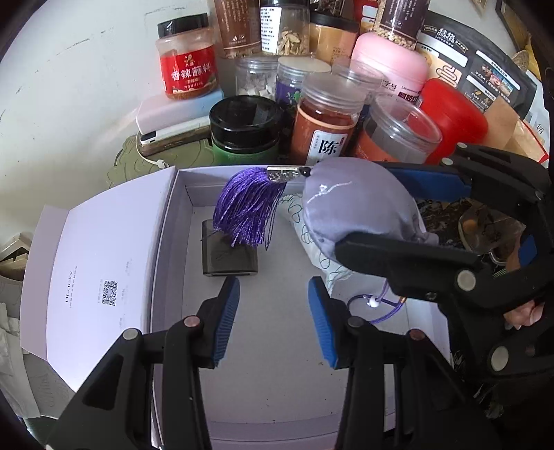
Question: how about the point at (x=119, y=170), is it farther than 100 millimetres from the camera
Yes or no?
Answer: yes

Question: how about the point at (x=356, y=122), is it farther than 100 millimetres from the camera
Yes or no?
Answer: yes

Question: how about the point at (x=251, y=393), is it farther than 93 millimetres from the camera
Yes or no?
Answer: yes

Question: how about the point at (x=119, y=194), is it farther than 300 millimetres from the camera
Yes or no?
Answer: no

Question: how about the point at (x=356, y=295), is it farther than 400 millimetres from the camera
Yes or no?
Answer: no

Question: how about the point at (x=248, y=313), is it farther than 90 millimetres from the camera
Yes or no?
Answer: yes

